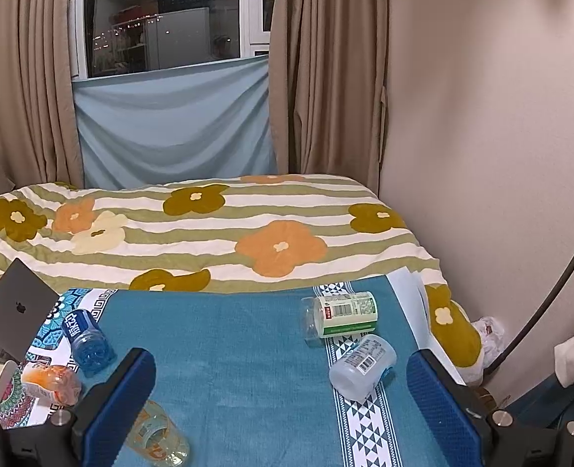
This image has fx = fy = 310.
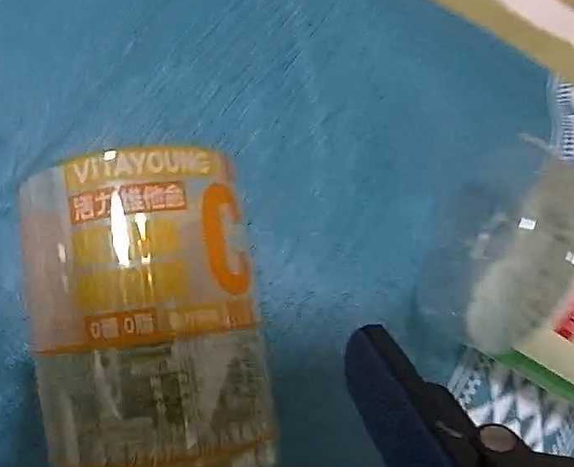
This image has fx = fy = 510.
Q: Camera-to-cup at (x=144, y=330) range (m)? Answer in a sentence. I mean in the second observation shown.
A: As far as I can tell, the cup at (x=144, y=330) is 0.099 m from the camera.
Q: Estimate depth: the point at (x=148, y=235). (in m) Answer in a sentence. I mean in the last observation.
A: Relative to the camera, the point at (x=148, y=235) sits at a depth of 0.103 m.
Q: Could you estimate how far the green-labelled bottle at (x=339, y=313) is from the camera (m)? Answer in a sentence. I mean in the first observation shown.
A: The camera sees the green-labelled bottle at (x=339, y=313) at a depth of 0.406 m.
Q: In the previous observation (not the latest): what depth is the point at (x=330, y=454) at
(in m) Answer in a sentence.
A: As far as I can tell, the point at (x=330, y=454) is 0.281 m from the camera.
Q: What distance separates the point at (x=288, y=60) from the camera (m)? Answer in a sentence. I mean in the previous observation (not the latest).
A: Relative to the camera, the point at (x=288, y=60) sits at a depth of 1.269 m.
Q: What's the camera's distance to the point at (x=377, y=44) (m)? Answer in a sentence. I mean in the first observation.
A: The distance from the camera to the point at (x=377, y=44) is 1.210 m.
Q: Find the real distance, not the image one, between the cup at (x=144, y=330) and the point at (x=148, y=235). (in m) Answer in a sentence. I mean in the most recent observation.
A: In the real scene, the cup at (x=144, y=330) and the point at (x=148, y=235) are separated by 0.020 m, point to point.
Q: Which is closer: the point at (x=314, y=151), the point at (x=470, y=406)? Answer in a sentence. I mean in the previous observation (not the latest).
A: Depth-wise, of the point at (x=314, y=151) and the point at (x=470, y=406), the nearer is the point at (x=470, y=406).
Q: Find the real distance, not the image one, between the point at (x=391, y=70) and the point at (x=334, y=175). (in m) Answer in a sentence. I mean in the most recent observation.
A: Measured in 3D, the distance from the point at (x=391, y=70) to the point at (x=334, y=175) is 0.050 m.
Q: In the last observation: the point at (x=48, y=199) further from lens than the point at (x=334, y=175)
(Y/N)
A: N.
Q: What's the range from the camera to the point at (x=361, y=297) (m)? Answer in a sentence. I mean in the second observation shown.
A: The camera is separated from the point at (x=361, y=297) by 0.165 m.
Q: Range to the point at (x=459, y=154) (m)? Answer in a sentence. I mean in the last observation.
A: The camera's distance to the point at (x=459, y=154) comes out to 0.183 m.
